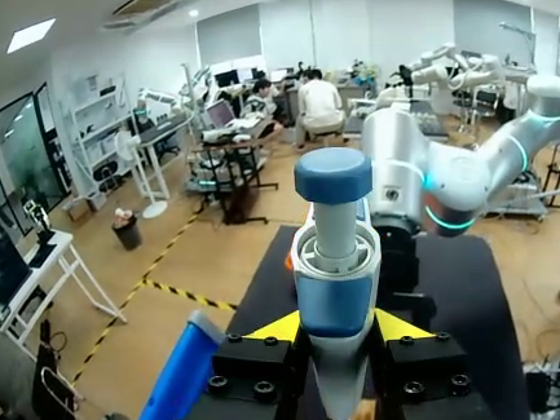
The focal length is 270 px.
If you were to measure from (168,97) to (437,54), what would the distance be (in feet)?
8.48

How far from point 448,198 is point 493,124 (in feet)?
16.66

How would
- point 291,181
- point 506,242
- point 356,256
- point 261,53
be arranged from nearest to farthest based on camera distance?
point 356,256
point 506,242
point 291,181
point 261,53

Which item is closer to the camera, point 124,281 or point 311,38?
point 124,281

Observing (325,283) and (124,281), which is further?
(124,281)

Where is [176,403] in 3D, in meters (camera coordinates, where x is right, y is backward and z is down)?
(-0.146, -0.268, 0.240)

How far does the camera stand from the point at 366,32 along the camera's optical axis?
3.99m

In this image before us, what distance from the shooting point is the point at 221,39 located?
5071mm

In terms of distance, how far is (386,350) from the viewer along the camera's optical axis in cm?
7.9

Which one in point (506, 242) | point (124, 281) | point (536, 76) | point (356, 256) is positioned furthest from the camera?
point (124, 281)

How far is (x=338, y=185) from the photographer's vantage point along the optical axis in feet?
0.21

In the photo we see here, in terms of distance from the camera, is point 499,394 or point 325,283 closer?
point 325,283

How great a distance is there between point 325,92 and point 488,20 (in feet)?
12.29

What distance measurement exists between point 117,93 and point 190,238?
3.36 metres

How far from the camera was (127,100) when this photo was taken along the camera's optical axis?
3.97m

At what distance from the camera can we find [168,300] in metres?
1.78

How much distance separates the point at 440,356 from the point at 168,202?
327.9 centimetres

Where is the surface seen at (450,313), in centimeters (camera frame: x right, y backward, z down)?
(38.9, -52.2, 25.0)

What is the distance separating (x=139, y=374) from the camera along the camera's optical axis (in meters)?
1.29

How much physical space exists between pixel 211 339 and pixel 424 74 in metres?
1.75

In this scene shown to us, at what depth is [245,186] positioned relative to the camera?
2864 millimetres

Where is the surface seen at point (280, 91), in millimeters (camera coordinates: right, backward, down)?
(-66, -4445, -2042)

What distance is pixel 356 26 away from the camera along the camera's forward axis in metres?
3.98
